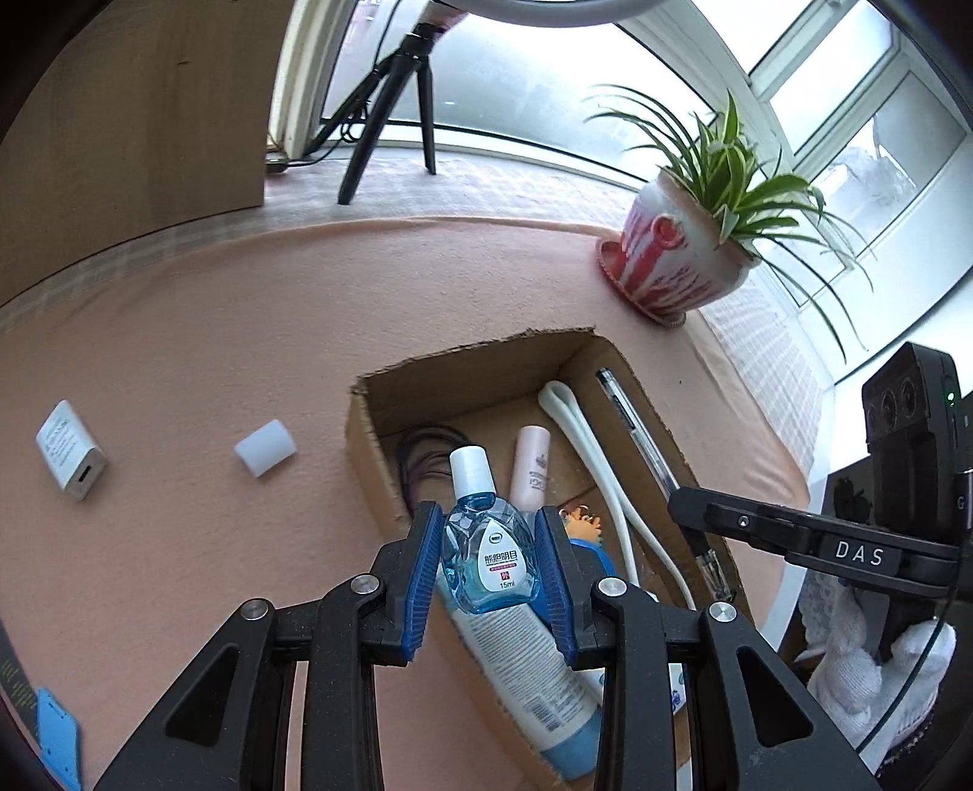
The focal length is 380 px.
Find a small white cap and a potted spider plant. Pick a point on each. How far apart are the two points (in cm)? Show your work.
Small white cap: pixel (467, 462), depth ~ 12.5 cm
Potted spider plant: pixel (687, 248), depth ~ 30.0 cm
Offset in the image plane ~ 26.4 cm
Depth offset = 30.0 - 12.5 = 17.5 cm
Total distance = sqrt(offset in the image plane**2 + depth offset**2) = sqrt(26.4**2 + 17.5**2) = 31.7 cm
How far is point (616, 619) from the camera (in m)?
0.067
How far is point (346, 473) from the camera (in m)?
0.187
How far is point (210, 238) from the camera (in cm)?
21.4
